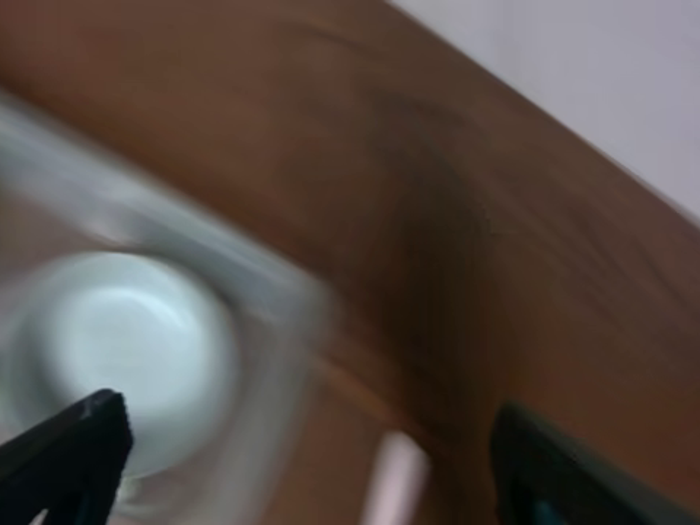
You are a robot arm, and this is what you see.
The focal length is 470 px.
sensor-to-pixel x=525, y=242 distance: 451mm
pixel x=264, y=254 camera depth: 359mm
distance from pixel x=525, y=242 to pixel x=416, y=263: 116mm
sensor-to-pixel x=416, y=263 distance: 405mm
